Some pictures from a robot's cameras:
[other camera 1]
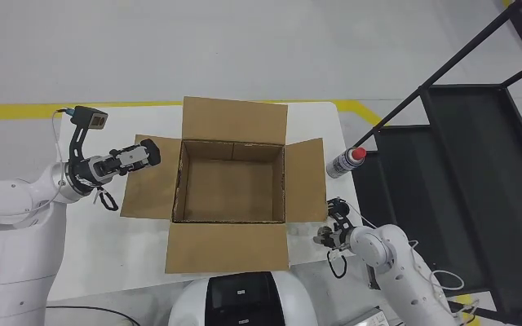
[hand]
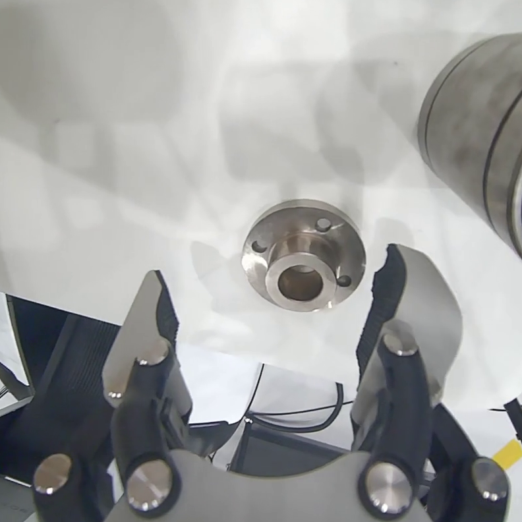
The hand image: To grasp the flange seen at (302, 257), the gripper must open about five centimetres.
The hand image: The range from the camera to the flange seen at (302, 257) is twelve centimetres.
